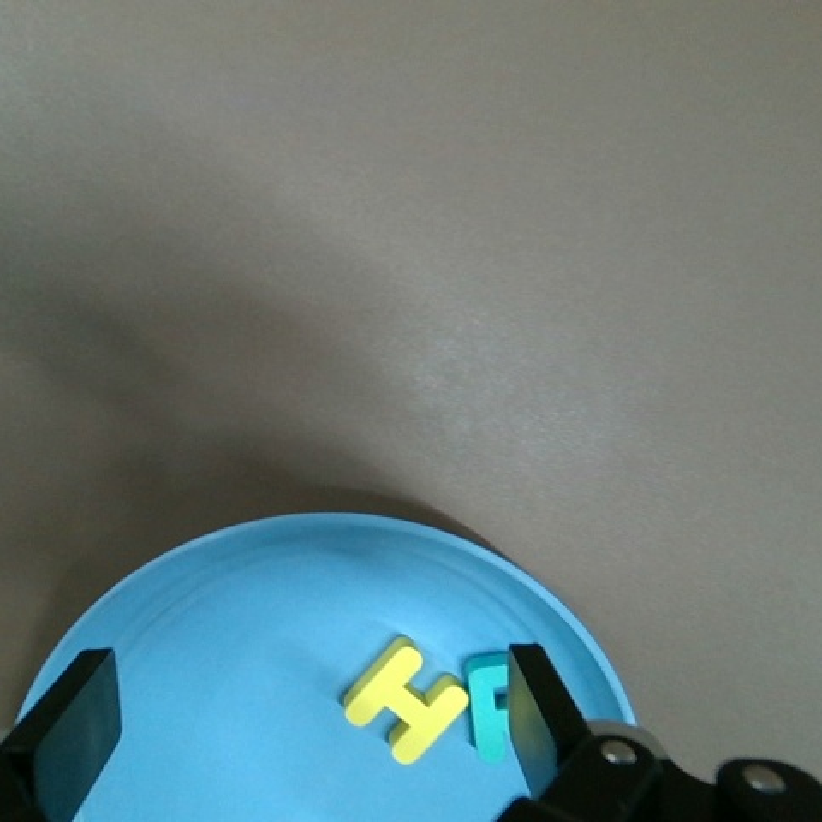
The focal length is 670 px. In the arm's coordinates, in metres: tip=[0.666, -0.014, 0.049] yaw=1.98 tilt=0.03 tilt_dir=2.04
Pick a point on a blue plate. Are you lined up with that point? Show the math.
Blue plate: pixel (220, 660)
Going straight down, the gripper lands at: (319, 584)
Gap right in the picture ≈ -0.033 m
Gap up in the picture ≈ -0.025 m
Picture right, in the arm's axes = (cos(yaw), sin(yaw)) = (cos(1.98), sin(1.98)) = (-0.398, 0.917)
Picture up, in the arm's axes = (-sin(yaw), cos(yaw)) = (-0.917, -0.398)
Move = gap right · picture right + gap up · picture up = -0.033 · (-0.398, 0.917) + (-0.025) · (-0.917, -0.398) = (0.036, -0.020) m
Goal = tip + move = (0.666, -0.014) + (0.036, -0.020) = (0.702, -0.034) m
Distance to move = √(0.036² + (-0.020)²) = 0.041 m
Lined up (within 0.02 m)? 0.041 ≥ 0.02, so no
